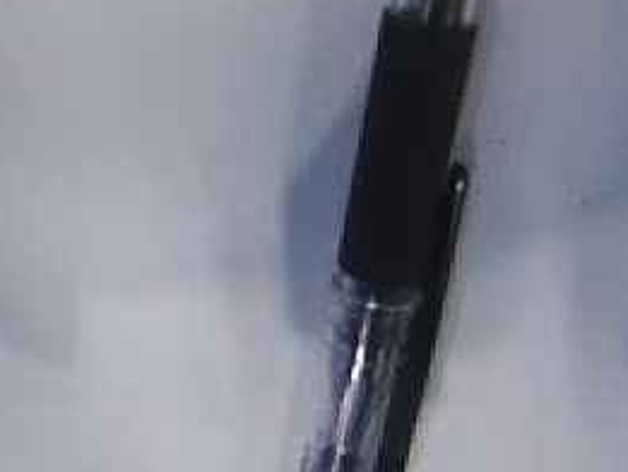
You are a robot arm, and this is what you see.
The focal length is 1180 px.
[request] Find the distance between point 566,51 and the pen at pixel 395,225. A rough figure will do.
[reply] About 3 cm
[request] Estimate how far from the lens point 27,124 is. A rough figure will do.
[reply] About 14 cm
